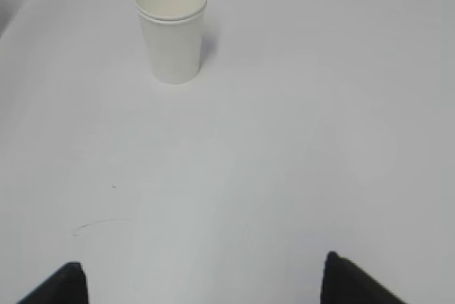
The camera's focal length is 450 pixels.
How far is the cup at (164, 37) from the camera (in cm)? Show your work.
Physical span ≈ 5.7 cm
Opposite edges: (144, 37), (201, 37)
Span in pixels = 201 - 144 = 57 px
Depth = focal length × physical span / span in pixels = 450 × 5.7 / 57 = 45.0 cm
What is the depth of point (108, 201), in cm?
40.7
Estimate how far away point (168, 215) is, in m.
0.398
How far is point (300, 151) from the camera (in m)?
0.440
